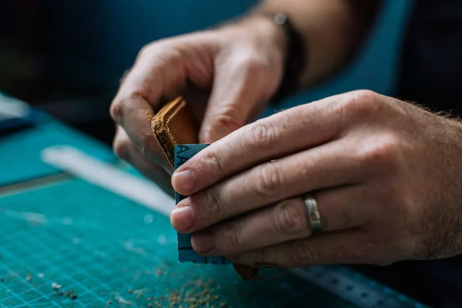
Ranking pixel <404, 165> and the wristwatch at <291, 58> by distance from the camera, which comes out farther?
the wristwatch at <291, 58>
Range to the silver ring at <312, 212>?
roughly 364 mm
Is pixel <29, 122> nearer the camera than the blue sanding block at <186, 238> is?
no
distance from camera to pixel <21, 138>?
roughly 681 mm
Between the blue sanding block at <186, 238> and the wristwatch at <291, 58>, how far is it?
roughly 240 mm
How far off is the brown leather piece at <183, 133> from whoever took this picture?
roughly 415 mm
